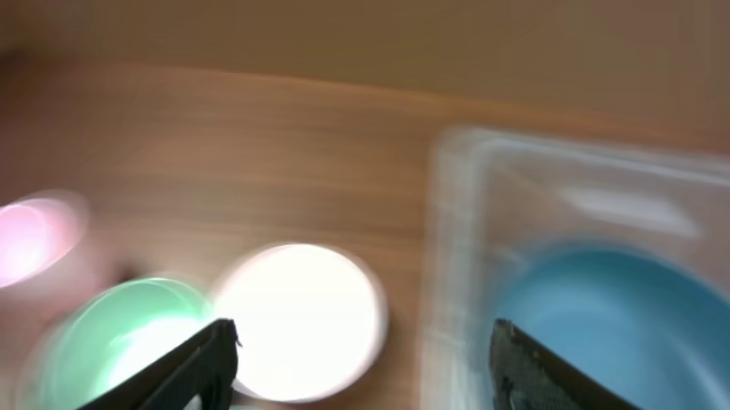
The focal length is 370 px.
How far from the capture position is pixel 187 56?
520mm

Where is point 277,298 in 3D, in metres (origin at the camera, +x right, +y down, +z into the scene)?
(-0.073, 0.077, 0.305)

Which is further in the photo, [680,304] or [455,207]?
[455,207]

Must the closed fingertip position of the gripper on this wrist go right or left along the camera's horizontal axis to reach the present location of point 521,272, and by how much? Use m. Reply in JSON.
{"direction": "right", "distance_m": 0.128}

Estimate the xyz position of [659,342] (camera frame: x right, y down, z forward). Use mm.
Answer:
(226, 105, 282)

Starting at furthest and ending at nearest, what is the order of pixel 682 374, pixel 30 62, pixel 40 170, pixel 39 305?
1. pixel 30 62
2. pixel 40 170
3. pixel 39 305
4. pixel 682 374

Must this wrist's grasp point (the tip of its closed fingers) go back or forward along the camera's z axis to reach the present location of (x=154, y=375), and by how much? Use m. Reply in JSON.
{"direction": "back", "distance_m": 0.031}

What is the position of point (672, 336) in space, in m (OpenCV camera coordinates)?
(0.234, 0.100, 0.280)

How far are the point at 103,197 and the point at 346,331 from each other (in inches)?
12.46

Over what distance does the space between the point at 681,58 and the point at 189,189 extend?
1.874 ft

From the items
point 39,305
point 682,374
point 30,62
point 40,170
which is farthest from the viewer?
point 30,62

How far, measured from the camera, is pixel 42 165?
1.406 ft

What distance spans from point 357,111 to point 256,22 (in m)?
0.167

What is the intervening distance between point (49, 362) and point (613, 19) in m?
0.599

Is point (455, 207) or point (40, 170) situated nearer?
point (455, 207)

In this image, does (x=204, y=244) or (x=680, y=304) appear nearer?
(x=680, y=304)

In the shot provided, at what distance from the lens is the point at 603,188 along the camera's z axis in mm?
279

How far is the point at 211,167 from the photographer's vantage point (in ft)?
1.402

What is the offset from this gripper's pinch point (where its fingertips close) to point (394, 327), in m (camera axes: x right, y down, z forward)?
(0.025, 0.072, 0.226)

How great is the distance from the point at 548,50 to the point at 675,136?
0.201 metres

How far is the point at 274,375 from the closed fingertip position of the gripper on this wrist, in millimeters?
196

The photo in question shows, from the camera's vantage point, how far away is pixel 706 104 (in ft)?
1.495

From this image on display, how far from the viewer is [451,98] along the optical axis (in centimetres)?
50.0

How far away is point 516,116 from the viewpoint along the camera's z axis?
479 mm

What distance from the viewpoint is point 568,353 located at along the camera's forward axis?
0.925ft

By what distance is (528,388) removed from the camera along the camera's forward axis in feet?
0.239

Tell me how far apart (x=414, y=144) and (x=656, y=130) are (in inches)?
12.25
